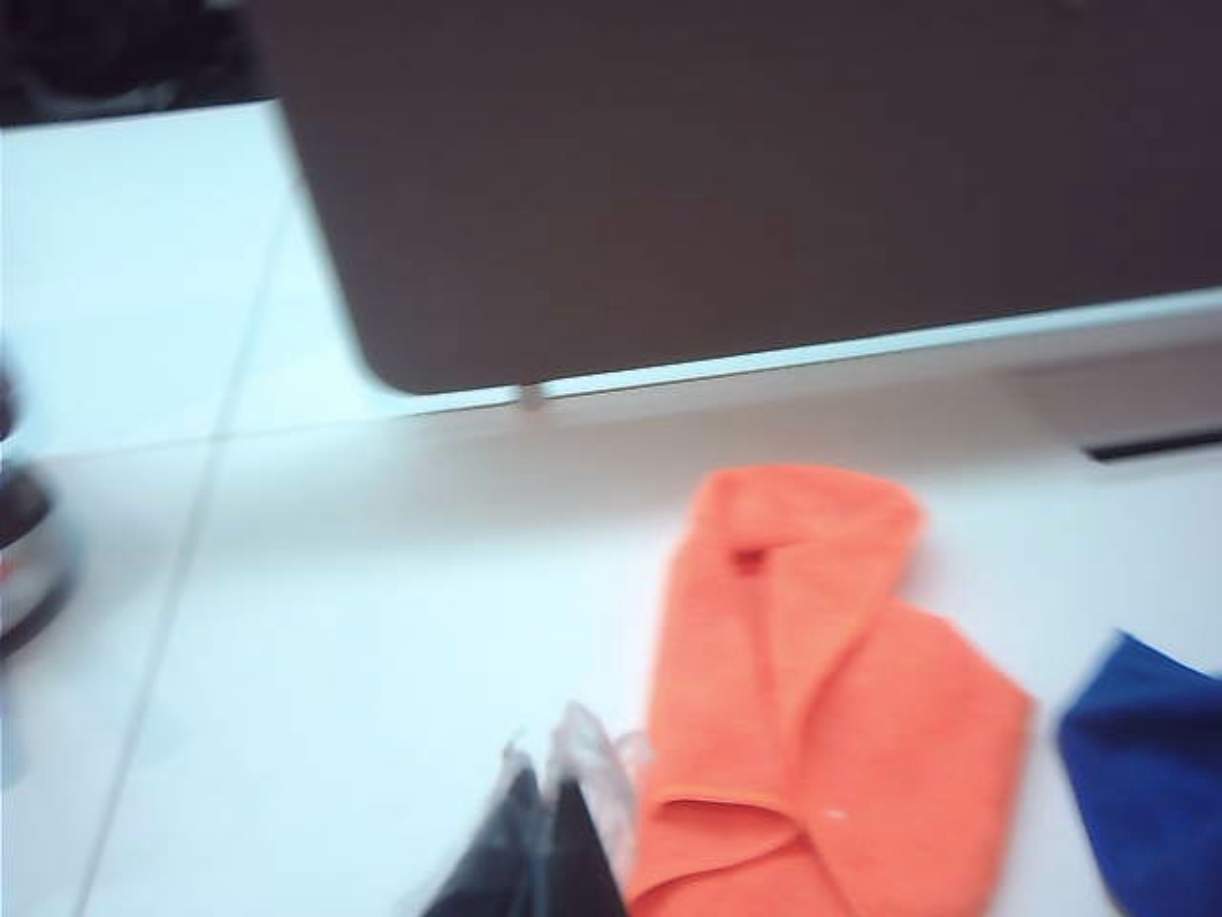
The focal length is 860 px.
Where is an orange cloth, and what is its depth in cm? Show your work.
Location: (823, 705)
Endpoints: (649, 684), (1030, 716)
Apparent span = √((1030 - 649)² + (716 - 684)²) = 382 px
True span ≈ 15.7 cm
Distance = focal length × true span / apparent span = 860 × 15.7 / 382 = 35.3 cm
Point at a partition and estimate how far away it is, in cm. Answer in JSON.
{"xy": [764, 172], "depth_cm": 48.8}
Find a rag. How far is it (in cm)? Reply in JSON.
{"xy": [1144, 765], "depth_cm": 35.5}
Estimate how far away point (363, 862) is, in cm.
34.2
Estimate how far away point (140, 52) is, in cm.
261.2
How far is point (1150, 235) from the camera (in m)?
0.564
